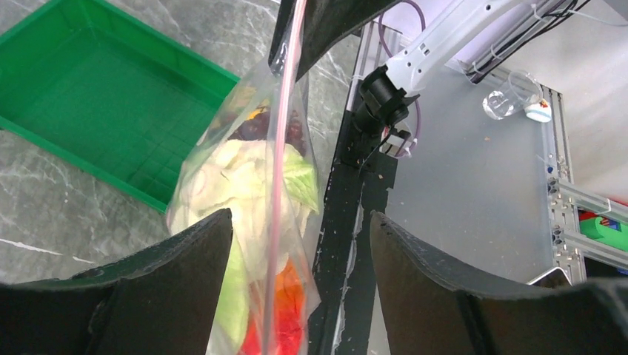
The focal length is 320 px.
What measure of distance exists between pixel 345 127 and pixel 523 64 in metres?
0.560

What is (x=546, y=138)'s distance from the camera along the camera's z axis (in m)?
0.785

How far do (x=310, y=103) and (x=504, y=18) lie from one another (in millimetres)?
459

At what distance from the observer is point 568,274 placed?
2.115ft

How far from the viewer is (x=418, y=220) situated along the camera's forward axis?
59.3cm

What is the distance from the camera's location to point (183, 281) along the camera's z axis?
94 millimetres

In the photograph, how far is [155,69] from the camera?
552 mm

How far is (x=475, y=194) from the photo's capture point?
65.5 cm

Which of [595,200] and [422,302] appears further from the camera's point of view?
[595,200]

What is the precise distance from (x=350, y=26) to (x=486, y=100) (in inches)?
29.03

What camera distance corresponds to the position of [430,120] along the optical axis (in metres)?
0.690

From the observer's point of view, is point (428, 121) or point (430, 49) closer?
point (430, 49)

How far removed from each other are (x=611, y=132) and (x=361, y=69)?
2.784 ft

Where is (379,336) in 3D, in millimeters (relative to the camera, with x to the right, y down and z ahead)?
(104, 245, 497)

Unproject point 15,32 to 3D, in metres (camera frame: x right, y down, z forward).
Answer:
(-0.420, -0.208, 0.449)

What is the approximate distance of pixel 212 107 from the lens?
558mm

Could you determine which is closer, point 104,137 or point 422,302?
point 422,302

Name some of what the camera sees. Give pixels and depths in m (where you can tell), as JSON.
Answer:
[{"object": "green tray", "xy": [81, 97], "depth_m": 0.499}, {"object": "zipper", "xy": [278, 186]}]
